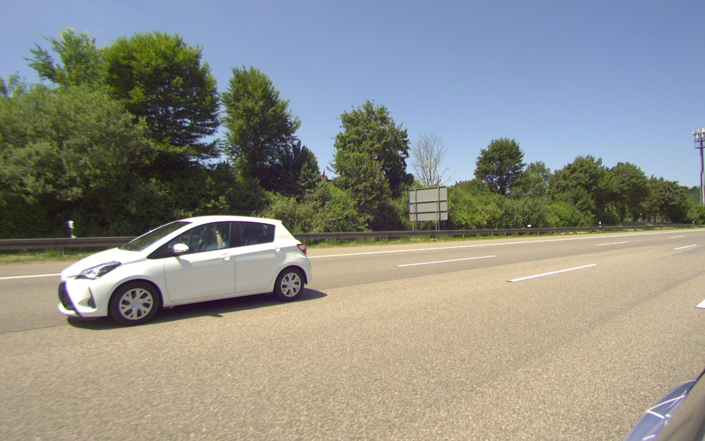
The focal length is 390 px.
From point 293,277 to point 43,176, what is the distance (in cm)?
1542

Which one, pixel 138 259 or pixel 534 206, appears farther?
pixel 534 206

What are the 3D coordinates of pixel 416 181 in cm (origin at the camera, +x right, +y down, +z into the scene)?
(586, -340, 3542)

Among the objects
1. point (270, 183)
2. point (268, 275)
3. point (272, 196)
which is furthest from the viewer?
point (270, 183)

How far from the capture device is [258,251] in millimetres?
6572

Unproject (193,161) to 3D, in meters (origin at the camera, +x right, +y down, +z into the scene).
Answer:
(-9.81, -3.49, 23.76)

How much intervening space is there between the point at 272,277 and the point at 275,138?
23.8 metres

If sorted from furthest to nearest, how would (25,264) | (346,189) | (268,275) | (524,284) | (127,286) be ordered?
(346,189)
(25,264)
(524,284)
(268,275)
(127,286)

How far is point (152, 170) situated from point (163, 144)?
73.4 inches

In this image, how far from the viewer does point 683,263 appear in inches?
533

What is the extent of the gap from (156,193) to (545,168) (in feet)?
171

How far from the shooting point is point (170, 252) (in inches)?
231

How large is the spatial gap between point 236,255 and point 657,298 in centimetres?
789

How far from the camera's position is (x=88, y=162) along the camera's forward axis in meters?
17.7

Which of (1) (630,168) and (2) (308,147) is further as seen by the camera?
(1) (630,168)

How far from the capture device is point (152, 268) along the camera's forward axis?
5.57m

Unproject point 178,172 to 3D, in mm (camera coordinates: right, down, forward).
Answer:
(-9944, -2653, 22000)

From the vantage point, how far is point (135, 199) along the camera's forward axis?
750 inches

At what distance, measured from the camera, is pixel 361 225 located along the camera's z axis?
95.0 ft

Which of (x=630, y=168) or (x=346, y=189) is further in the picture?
(x=630, y=168)

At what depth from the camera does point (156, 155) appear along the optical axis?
20879 mm

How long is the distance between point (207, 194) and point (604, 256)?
19842 millimetres

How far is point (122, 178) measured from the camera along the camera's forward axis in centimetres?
1967
